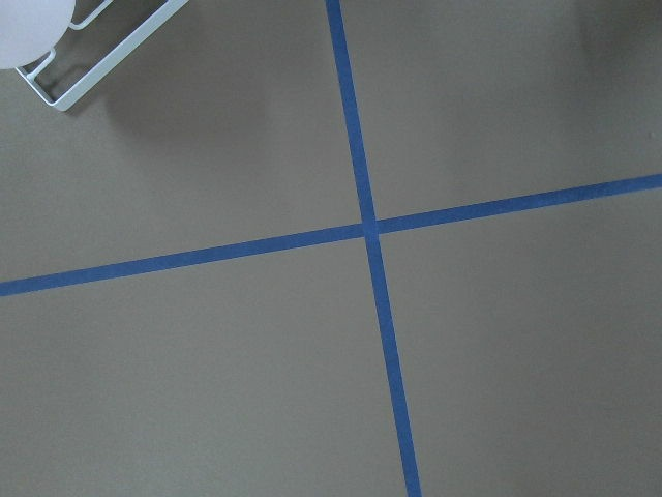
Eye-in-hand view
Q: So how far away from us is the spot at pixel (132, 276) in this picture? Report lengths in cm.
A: The depth is 34.4 cm.
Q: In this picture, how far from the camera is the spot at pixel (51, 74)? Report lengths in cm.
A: The camera is 34.5 cm from the spot at pixel (51, 74).
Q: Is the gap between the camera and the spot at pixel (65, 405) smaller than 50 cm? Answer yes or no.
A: yes
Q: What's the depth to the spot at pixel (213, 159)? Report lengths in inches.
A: Looks like 13.5 in.
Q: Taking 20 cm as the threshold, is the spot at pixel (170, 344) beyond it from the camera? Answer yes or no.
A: yes
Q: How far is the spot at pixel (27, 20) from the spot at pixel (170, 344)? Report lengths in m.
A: It comes to 0.213 m.
